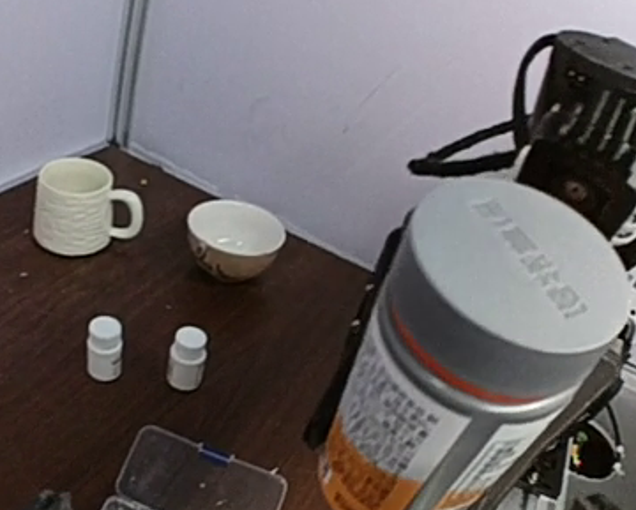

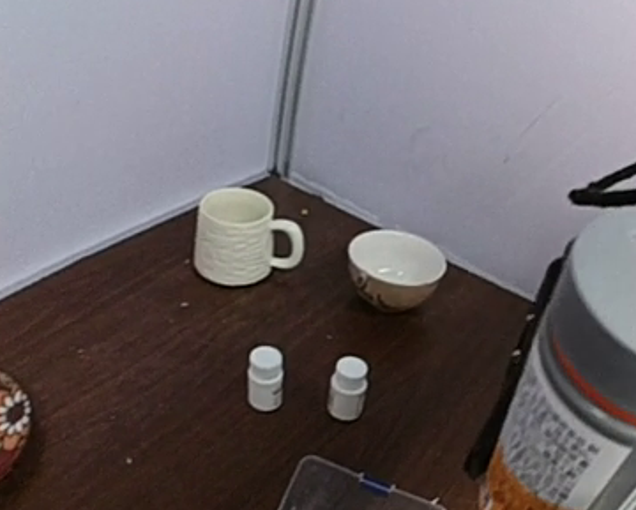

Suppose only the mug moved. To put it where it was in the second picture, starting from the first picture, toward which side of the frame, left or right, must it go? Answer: right
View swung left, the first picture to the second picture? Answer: yes
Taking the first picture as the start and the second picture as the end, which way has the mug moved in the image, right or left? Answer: right
